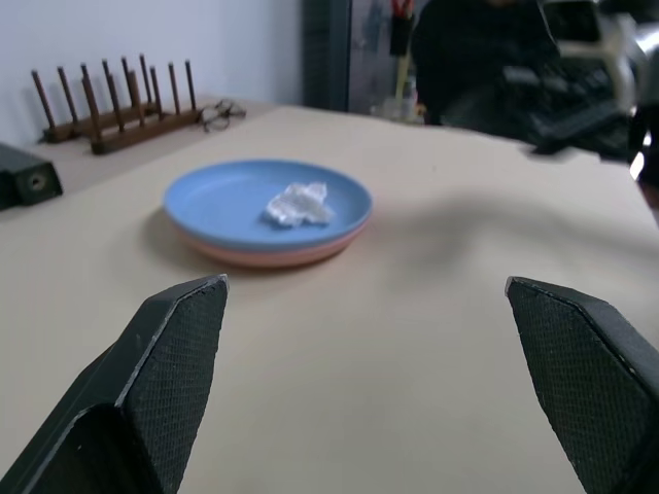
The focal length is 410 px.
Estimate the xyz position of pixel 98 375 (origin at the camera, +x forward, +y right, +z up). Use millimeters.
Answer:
(61, -35, -19)

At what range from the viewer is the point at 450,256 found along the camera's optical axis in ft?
1.185

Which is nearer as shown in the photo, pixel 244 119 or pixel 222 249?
pixel 222 249

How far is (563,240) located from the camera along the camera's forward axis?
392mm

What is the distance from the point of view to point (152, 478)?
63 millimetres

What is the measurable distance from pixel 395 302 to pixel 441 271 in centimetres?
6.0

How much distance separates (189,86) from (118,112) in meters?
0.122

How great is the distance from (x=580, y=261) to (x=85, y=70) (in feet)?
2.275

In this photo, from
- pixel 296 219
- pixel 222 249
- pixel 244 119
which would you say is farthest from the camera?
pixel 244 119

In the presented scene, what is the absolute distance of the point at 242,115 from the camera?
0.746 m

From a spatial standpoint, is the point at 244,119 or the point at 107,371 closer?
the point at 107,371

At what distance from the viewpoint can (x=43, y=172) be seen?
424mm

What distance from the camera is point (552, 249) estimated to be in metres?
0.376

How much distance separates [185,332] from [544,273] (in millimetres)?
336

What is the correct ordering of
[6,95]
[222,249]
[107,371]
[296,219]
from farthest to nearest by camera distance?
1. [6,95]
2. [296,219]
3. [222,249]
4. [107,371]

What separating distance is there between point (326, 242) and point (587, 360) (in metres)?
0.263

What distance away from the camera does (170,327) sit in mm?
71

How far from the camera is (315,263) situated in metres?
0.345

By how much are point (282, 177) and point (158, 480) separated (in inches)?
16.31

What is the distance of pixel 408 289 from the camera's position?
31.9cm

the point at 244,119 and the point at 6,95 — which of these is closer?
the point at 6,95

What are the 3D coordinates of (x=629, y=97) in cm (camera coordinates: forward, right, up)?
(26.4, 19.7, 10.1)

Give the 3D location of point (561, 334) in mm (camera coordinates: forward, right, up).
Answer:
(79, 45, -17)
